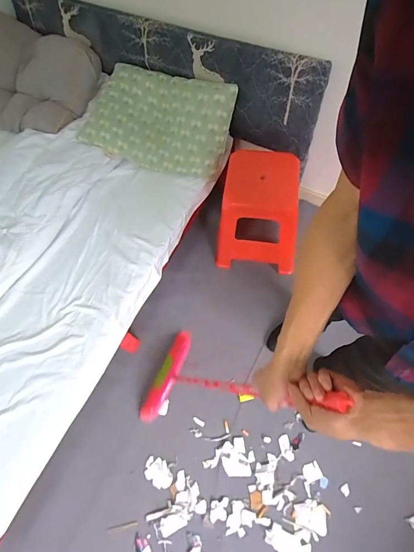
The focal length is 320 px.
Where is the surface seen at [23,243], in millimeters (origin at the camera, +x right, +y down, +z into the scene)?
(-673, -128, 1198)

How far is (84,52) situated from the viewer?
1.255 meters

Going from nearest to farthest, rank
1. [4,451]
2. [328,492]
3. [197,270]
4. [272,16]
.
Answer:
[272,16]
[4,451]
[328,492]
[197,270]

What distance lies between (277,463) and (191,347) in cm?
51.7

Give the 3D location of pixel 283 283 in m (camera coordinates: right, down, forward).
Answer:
(0.349, 0.025, 1.437)

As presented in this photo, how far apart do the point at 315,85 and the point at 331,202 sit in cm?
82.8

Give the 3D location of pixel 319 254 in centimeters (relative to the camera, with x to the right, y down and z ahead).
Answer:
(15.8, -3.2, 43.3)

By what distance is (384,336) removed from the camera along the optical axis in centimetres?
51.6

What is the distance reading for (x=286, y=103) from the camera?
107.8 cm

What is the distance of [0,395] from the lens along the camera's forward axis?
3.475ft

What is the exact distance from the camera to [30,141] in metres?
1.318

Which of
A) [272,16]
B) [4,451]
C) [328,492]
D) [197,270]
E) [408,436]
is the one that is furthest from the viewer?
[197,270]

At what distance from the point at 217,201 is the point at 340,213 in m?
1.135

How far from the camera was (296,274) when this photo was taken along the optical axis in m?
0.449

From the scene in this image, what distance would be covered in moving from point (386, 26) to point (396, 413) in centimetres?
40.6

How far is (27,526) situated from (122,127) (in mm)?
1452

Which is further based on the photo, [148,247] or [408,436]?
[148,247]

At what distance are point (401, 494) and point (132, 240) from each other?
1299 mm

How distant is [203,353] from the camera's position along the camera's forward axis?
4.264 ft

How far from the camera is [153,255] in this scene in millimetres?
1180

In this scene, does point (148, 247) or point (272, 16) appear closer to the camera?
point (272, 16)

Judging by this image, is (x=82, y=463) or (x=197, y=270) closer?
(x=82, y=463)

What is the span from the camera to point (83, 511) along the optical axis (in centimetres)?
120.5
